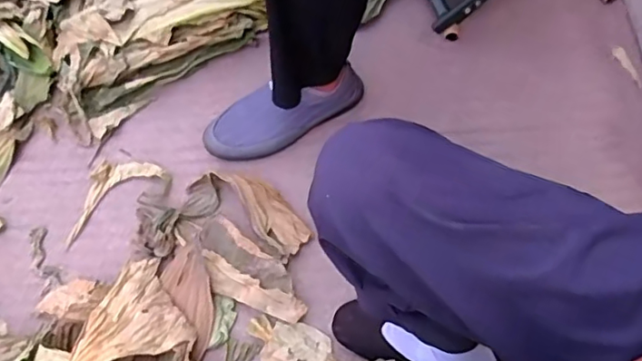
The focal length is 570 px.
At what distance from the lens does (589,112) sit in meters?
0.89

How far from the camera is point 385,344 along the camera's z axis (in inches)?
29.04

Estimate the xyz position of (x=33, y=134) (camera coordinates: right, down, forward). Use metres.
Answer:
(-0.476, -0.075, 0.986)

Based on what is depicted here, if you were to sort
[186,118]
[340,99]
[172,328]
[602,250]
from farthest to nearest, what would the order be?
[186,118] > [340,99] > [172,328] > [602,250]

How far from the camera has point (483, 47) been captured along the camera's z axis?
96.0 cm

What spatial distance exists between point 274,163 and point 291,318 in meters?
0.26

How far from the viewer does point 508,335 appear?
1.361 ft

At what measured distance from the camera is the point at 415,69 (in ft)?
3.18

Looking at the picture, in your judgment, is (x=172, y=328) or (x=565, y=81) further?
(x=565, y=81)

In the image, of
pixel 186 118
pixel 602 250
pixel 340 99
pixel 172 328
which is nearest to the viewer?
pixel 602 250

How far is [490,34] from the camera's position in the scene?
969mm

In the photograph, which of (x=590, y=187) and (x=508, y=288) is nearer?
(x=508, y=288)

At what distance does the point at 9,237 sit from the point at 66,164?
13.9 centimetres

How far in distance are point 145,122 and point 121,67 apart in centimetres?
9.7

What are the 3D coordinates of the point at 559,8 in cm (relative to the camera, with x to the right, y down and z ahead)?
(42.4, -30.4, 98.7)

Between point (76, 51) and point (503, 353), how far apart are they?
852mm

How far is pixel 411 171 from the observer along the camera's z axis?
389 millimetres

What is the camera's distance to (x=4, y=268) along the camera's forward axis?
35.06 inches

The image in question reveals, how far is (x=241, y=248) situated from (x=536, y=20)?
63.5 cm

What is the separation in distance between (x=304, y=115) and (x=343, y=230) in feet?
1.67

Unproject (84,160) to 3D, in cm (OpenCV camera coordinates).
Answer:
(-38.0, -3.1, 95.5)

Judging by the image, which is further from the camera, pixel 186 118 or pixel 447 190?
pixel 186 118

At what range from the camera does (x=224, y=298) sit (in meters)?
0.82
